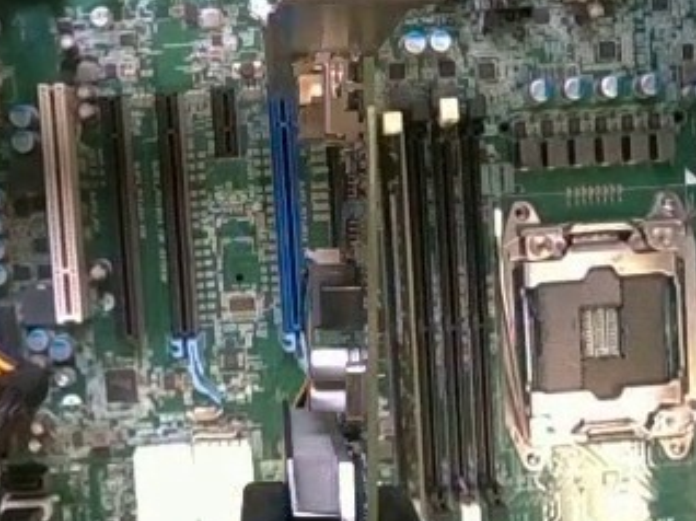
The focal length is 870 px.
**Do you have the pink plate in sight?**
No.

**At which pixel can you see the motherboard, and how far away, in millimeters?**
[200, 169], 315 millimetres

